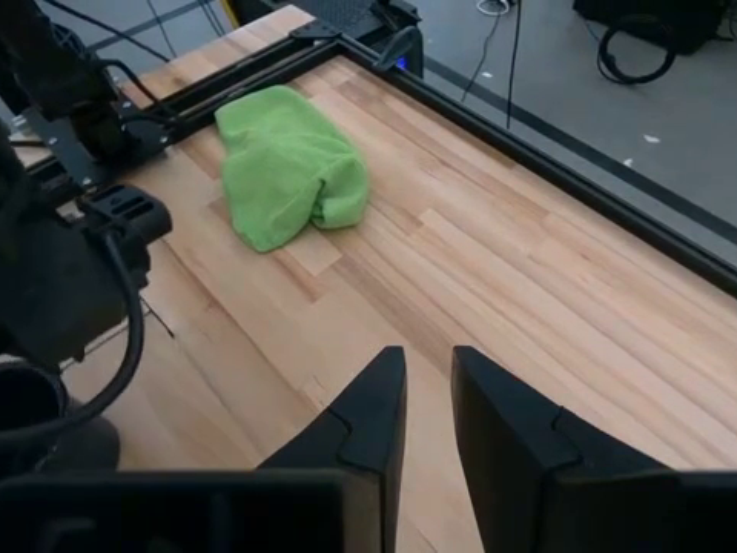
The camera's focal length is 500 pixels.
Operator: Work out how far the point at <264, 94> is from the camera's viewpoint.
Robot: Approx. 71.2 centimeters
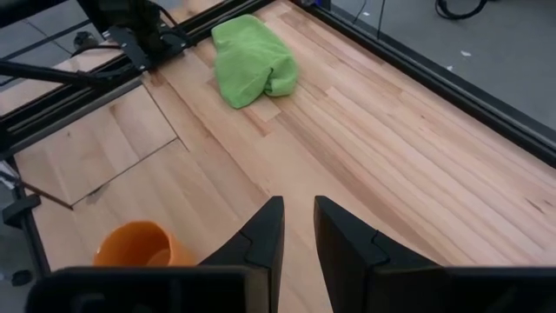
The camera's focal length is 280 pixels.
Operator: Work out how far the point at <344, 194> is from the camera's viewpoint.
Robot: Approx. 45.9 centimeters
